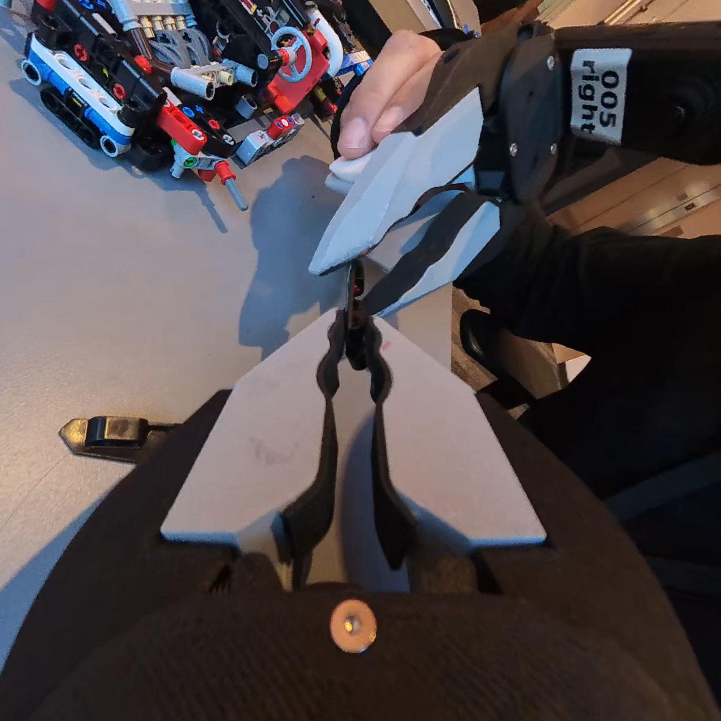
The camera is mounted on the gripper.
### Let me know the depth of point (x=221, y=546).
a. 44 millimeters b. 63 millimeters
b

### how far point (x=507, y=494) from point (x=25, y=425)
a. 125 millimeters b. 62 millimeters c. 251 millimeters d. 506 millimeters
a

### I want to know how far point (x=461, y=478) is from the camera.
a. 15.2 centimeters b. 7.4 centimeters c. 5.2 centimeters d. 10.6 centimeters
b

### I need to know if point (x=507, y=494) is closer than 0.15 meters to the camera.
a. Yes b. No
a

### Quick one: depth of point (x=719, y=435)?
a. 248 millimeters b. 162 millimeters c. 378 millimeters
a

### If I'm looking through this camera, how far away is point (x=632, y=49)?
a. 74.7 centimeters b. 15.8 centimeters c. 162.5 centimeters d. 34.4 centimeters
b

